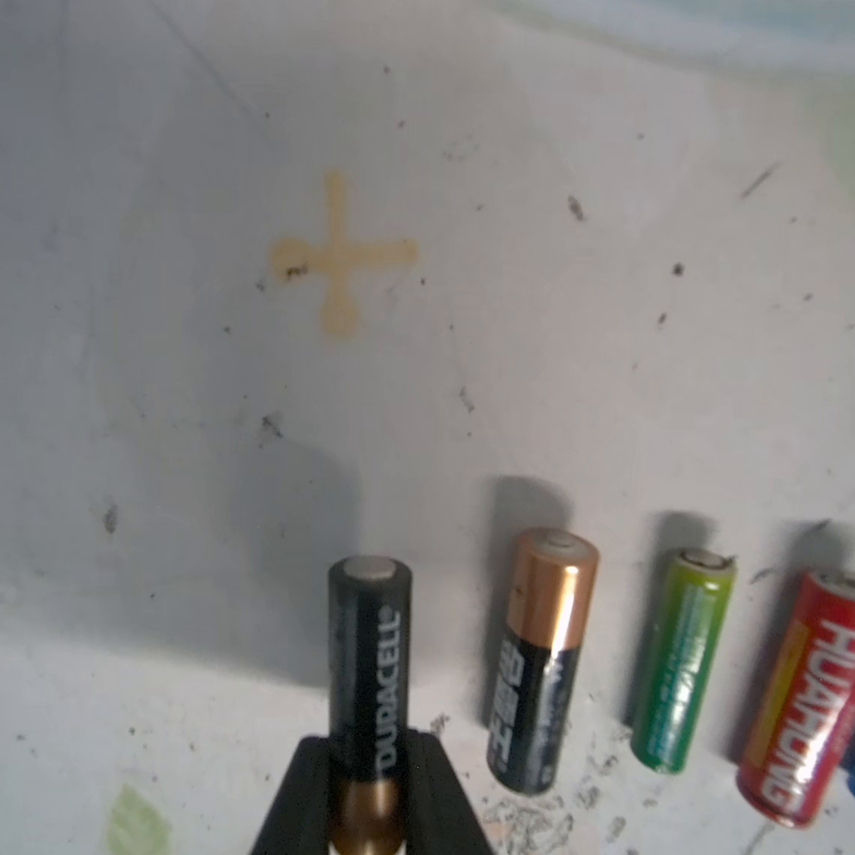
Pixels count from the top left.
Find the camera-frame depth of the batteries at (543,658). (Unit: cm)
roughly 9.0 centimeters
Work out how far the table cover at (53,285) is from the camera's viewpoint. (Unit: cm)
roughly 8.7 centimeters
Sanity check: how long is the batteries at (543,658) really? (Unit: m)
roughly 0.049 meters
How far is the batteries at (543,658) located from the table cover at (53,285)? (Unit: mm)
roughly 105 millimeters
